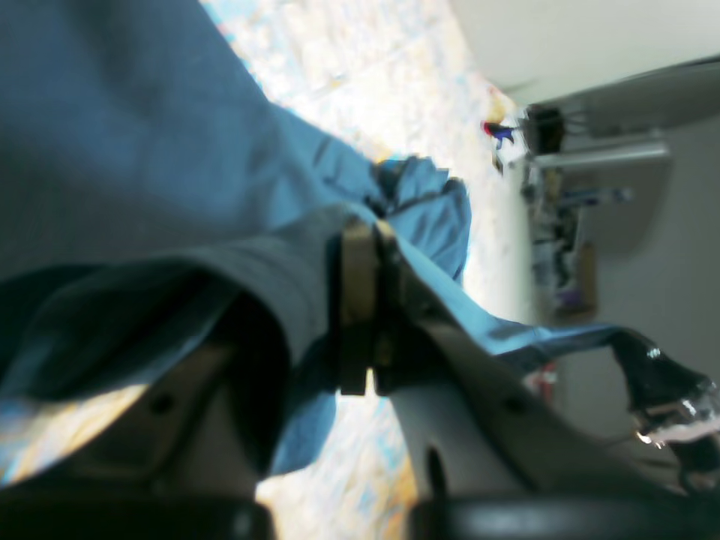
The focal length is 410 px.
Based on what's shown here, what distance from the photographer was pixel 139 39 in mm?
209

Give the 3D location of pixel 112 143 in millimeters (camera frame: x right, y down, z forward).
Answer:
(-123, -63, 198)

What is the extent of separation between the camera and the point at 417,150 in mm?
555

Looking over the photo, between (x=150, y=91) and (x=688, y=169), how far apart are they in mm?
2073

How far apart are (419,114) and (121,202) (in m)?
0.460

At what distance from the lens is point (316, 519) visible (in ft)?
1.051

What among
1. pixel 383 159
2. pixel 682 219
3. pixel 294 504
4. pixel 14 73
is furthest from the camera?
pixel 682 219

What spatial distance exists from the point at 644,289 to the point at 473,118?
140.5cm

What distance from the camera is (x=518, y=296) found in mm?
1059

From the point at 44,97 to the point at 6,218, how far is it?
0.184 ft

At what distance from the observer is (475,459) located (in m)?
0.063

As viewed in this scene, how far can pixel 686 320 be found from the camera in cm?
168.7

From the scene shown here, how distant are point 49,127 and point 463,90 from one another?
71.9 centimetres

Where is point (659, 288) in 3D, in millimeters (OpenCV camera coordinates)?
(1242, 76, 1721)

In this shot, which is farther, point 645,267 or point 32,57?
point 645,267

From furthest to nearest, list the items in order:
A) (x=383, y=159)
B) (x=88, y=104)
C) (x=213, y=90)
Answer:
(x=383, y=159), (x=213, y=90), (x=88, y=104)

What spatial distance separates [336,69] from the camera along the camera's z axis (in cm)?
39.1

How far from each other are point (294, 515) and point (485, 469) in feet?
0.950

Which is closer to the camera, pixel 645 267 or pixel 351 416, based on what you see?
pixel 351 416

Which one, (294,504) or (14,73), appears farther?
(294,504)

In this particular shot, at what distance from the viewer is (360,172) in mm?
410

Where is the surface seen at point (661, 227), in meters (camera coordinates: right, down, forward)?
(1.242, -0.175, 1.710)

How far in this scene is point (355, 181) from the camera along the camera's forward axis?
0.401 metres
